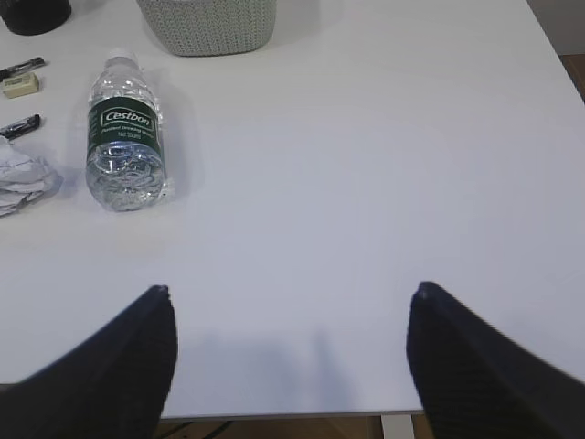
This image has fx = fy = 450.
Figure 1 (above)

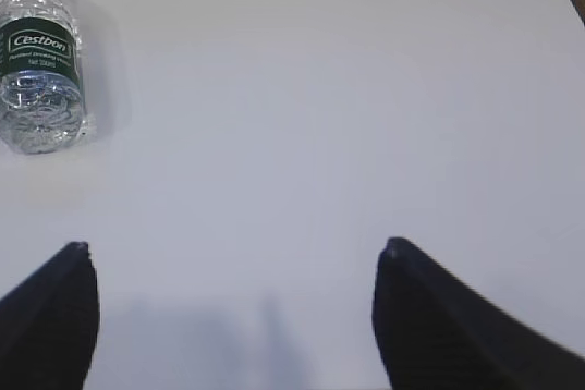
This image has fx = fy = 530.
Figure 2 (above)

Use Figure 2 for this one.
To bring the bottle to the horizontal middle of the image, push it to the right.
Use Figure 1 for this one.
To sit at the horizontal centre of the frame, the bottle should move right.
